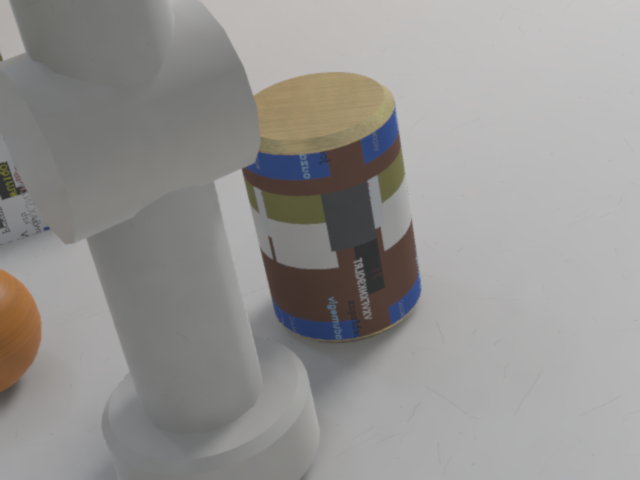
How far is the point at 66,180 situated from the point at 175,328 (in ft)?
0.27

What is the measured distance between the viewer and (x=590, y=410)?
0.48m

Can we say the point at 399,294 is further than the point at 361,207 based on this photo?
Yes

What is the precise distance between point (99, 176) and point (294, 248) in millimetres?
157

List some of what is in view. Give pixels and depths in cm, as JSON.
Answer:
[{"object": "can", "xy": [333, 207], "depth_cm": 50.2}]

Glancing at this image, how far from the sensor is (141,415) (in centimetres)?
47.1

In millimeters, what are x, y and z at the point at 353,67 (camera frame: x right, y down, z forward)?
(24, -121, 811)

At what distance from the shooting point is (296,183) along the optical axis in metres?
0.50

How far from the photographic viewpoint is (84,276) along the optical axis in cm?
63.6

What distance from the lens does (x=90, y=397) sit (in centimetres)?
54.4

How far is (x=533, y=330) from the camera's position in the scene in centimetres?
53.1

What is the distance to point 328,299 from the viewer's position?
1.735 ft

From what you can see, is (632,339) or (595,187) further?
(595,187)

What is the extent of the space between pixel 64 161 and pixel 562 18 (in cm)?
53.6

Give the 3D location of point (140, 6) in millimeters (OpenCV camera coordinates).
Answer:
(-58, -75, 370)

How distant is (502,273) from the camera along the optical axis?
57.3 centimetres

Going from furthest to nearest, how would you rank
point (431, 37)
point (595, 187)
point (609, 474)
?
point (431, 37) → point (595, 187) → point (609, 474)

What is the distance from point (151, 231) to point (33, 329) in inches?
6.50
